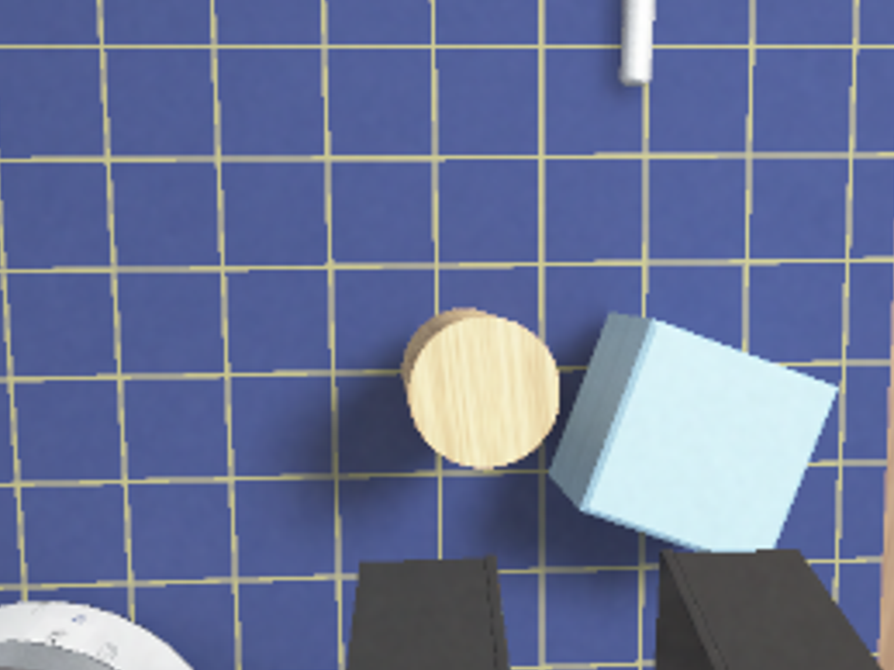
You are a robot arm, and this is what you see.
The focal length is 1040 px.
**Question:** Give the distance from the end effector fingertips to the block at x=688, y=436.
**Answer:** Approximately 99 millimeters.

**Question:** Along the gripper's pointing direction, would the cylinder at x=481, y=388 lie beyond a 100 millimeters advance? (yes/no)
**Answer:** No.

